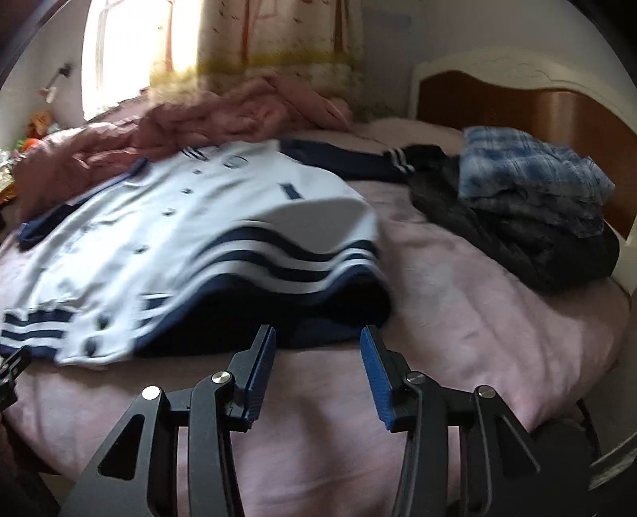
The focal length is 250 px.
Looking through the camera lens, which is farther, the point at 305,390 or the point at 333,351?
the point at 333,351

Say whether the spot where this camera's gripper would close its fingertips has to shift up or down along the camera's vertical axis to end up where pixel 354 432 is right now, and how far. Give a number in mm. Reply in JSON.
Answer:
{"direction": "down", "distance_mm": 53}

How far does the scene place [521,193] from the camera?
0.20 metres

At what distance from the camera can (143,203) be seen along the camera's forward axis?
36.9 centimetres

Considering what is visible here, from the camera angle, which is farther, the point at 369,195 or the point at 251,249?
the point at 369,195

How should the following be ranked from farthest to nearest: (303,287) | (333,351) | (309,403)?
(303,287) → (333,351) → (309,403)

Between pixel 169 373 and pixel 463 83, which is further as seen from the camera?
pixel 463 83

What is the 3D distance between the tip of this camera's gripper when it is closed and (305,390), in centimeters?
3.7

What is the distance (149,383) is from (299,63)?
1.37m

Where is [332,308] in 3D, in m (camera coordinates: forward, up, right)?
(0.171, -0.028, 0.010)

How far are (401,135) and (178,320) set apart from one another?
30.88 inches

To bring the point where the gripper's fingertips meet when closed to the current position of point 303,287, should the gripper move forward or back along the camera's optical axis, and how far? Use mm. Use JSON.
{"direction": "forward", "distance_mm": 48}

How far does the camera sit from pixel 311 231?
209mm

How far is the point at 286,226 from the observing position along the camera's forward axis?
0.20 meters

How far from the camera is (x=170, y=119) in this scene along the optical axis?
0.65 meters

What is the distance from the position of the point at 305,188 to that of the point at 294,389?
1.001 feet

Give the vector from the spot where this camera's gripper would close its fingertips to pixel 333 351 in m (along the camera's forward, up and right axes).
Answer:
(0.025, -0.018, 0.008)

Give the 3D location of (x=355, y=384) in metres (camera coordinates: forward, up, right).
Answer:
(0.135, -0.070, 0.022)

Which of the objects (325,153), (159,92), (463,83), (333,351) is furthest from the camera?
(159,92)

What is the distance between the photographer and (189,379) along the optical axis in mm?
131

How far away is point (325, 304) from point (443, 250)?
6.42 inches

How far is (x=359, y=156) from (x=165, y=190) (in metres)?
0.44

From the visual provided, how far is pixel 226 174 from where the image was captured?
1.558ft

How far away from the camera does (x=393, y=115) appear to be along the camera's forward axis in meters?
1.25

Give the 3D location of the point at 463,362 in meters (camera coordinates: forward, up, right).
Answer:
(0.138, -0.064, 0.099)

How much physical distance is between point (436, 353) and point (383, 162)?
18.33 inches

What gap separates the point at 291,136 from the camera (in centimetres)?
80.0
